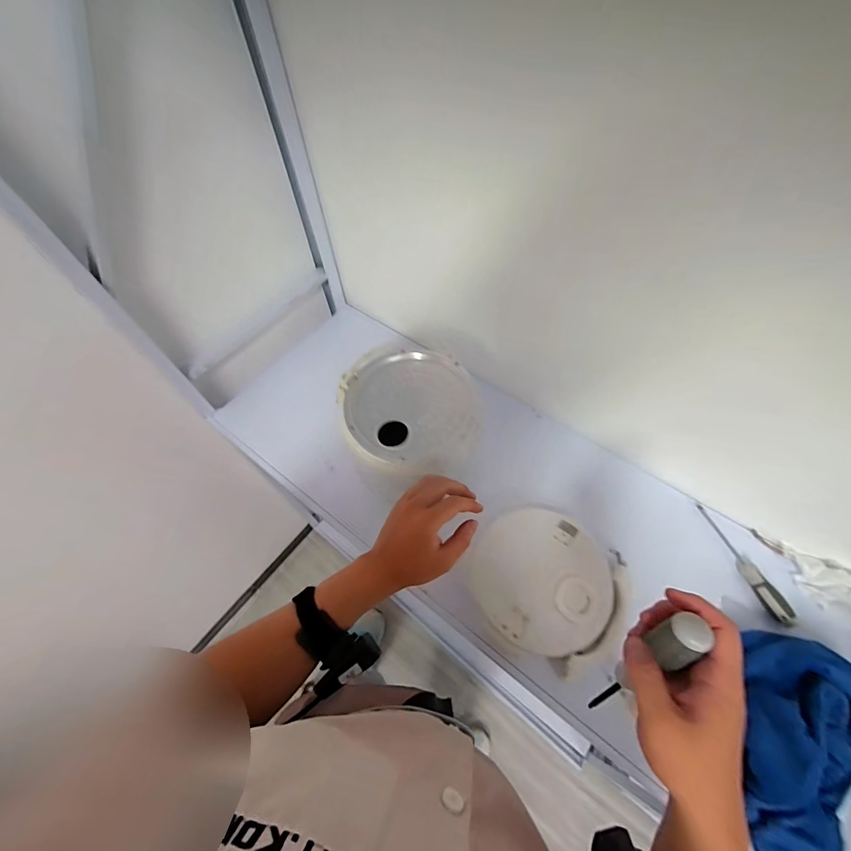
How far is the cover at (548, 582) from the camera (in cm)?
56.4
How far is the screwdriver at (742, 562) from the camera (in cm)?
58.8
